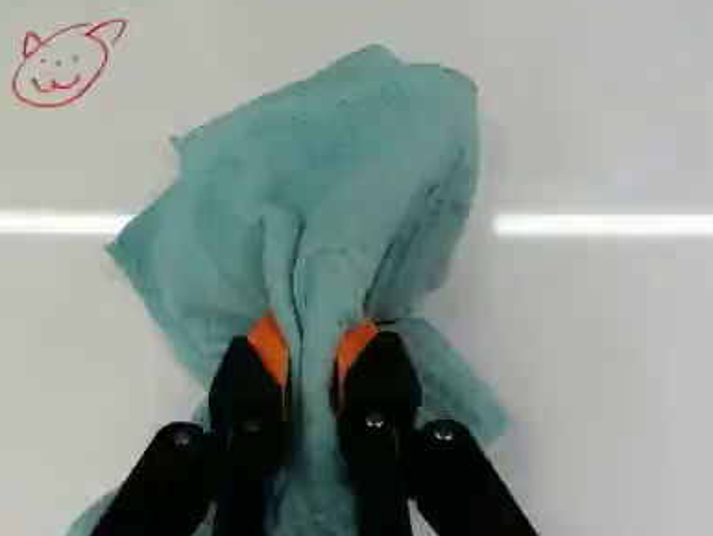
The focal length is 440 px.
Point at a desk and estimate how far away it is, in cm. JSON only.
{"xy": [664, 414], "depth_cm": 18.7}
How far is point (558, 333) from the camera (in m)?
0.202
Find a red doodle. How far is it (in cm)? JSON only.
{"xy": [63, 65], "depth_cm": 28.0}
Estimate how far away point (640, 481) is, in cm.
18.0
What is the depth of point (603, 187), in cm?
22.4
